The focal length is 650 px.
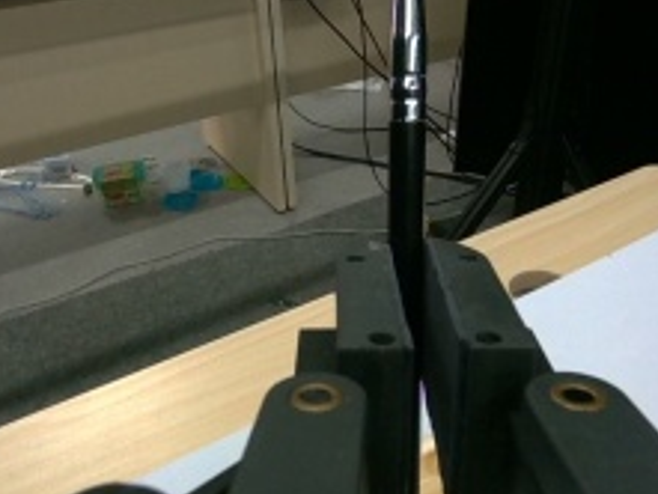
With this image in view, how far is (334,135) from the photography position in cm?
224.5

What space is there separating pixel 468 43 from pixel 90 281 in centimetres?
106.4

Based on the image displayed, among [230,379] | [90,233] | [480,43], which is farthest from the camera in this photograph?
[90,233]

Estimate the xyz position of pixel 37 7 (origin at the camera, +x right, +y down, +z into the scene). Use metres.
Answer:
(-0.571, -0.470, 1.286)

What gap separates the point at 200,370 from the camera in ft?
1.39

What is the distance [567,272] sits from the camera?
49.1 cm

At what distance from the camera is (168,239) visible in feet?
5.80

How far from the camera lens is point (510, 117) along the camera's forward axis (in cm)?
149.5

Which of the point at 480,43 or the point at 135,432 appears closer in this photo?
the point at 135,432

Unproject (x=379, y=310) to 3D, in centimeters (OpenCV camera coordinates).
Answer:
(0.7, 0.9, 8.8)

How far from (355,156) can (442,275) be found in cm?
205.6

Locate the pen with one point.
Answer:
(406,84)

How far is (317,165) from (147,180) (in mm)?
528

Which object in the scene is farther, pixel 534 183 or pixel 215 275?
pixel 215 275

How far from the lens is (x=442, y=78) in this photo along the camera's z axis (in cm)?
200.0

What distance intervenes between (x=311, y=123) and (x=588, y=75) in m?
1.17

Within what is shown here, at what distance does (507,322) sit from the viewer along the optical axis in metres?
0.08

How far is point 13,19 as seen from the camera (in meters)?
1.28
